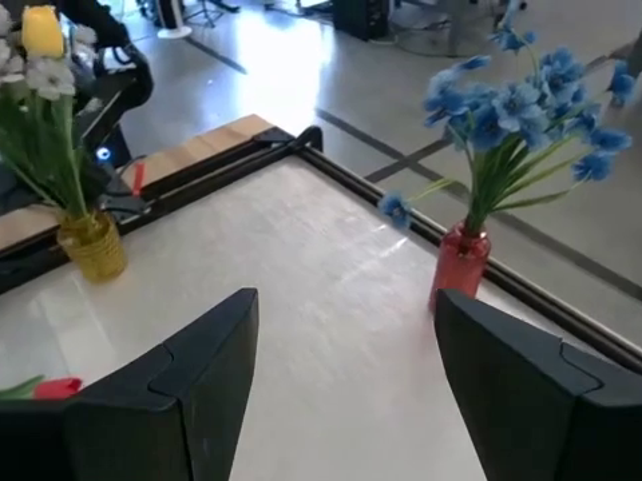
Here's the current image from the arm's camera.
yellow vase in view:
yes
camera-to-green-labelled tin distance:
can't see any green-labelled tin
